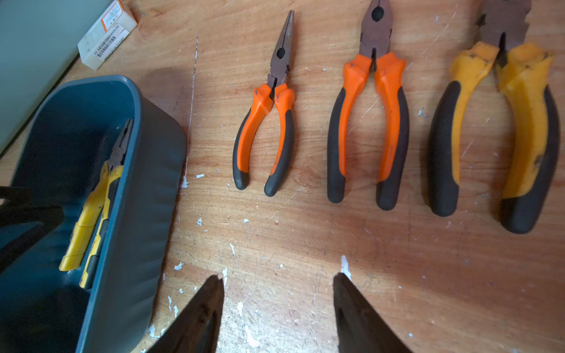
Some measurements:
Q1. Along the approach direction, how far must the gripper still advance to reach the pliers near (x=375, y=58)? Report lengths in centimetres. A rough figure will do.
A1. 12cm

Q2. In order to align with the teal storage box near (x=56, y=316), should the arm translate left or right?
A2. left

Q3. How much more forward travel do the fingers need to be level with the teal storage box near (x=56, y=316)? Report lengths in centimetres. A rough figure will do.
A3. 6cm

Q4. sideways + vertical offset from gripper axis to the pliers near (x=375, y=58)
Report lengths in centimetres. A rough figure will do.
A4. right by 8cm; up by 9cm

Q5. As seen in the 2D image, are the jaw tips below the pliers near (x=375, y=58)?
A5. yes

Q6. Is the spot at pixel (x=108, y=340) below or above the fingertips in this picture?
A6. below

